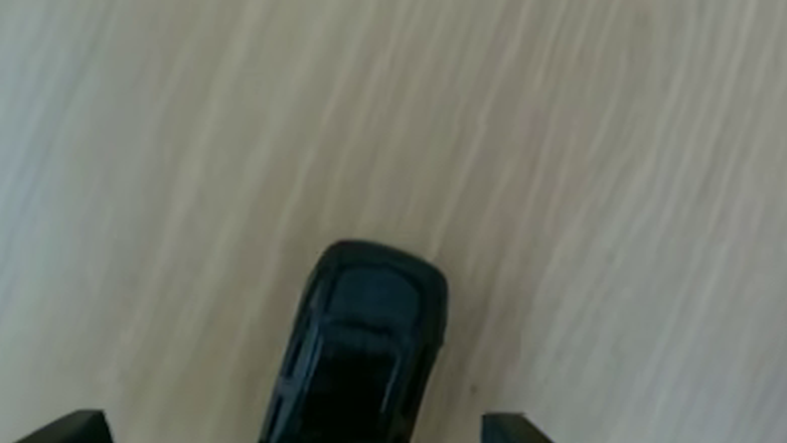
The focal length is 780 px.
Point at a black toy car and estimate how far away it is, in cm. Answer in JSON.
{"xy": [345, 413], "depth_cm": 14.5}
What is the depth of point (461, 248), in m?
0.17
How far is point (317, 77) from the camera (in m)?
0.17
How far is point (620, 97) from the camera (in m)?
0.17
